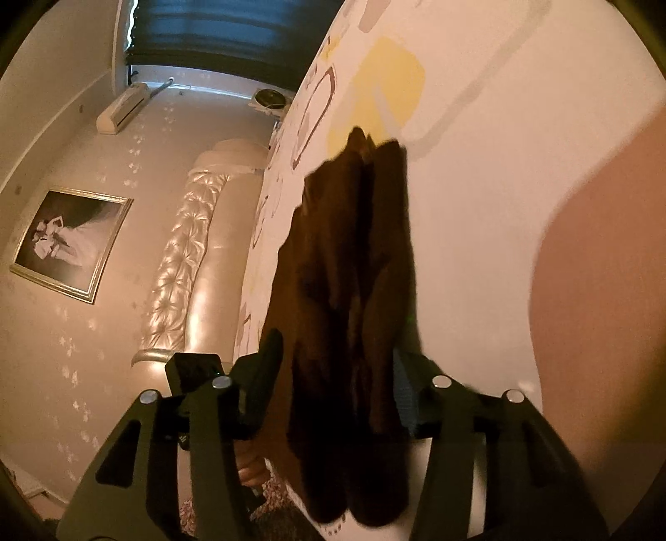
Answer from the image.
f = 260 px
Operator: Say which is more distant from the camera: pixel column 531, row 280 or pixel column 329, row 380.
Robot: Looks like pixel column 329, row 380.
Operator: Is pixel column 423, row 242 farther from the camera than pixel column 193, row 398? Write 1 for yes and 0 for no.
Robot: 1
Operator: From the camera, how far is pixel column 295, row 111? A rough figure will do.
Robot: 0.98m.
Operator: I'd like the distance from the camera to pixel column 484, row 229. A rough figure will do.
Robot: Approximately 0.09m.
